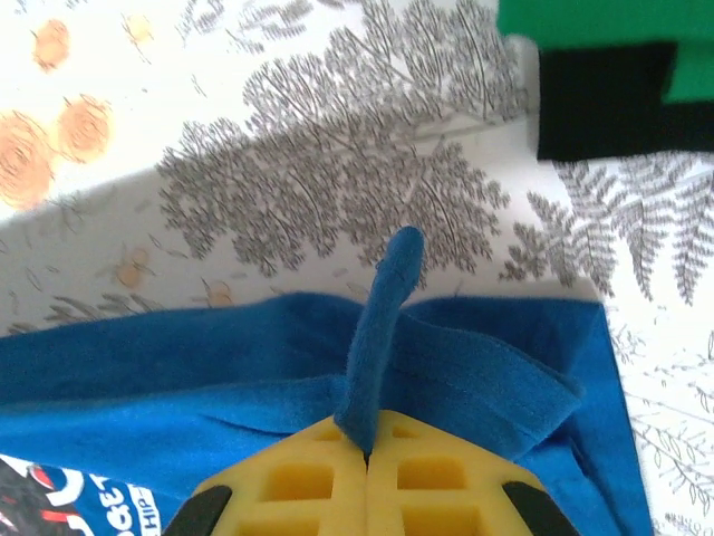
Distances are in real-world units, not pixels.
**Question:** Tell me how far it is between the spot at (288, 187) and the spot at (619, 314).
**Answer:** 135 millimeters

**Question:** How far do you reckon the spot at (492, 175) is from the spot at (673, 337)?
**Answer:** 87 millimeters

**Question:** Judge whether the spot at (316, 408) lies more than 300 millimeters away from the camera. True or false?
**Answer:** false

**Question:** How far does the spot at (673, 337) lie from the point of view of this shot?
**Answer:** 155 millimeters

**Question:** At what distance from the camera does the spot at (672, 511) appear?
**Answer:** 164 millimeters

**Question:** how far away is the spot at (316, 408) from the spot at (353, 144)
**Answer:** 98 millimeters

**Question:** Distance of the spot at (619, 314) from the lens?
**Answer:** 158 millimeters

